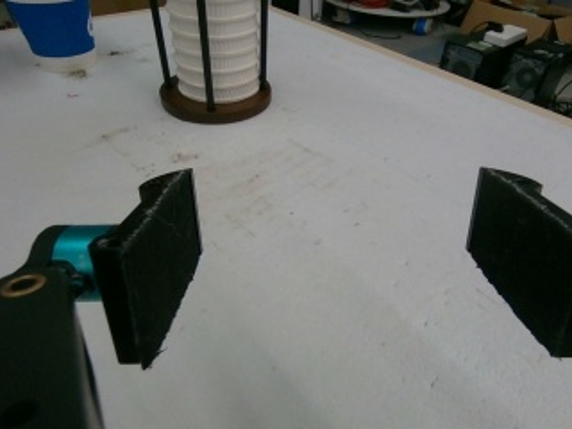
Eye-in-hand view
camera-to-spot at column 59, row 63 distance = 418 mm
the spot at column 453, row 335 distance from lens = 198 mm
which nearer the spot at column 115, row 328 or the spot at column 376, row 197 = The spot at column 115, row 328
